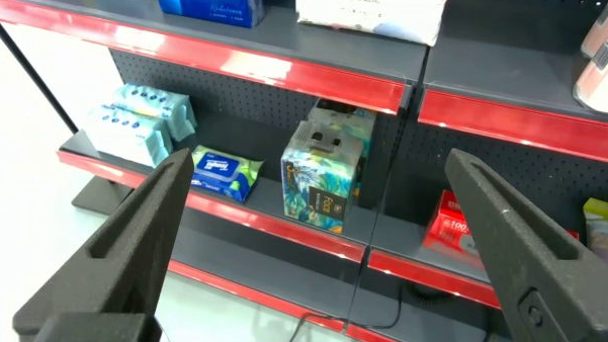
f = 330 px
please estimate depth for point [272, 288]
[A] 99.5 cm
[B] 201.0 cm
[A] 99.5 cm
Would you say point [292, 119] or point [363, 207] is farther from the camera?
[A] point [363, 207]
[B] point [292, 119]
[B] point [292, 119]
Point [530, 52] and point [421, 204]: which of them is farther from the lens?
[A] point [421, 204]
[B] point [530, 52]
[A] point [421, 204]
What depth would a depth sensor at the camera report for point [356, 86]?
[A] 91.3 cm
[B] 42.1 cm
[B] 42.1 cm
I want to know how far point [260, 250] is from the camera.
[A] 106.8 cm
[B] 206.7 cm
[A] 106.8 cm
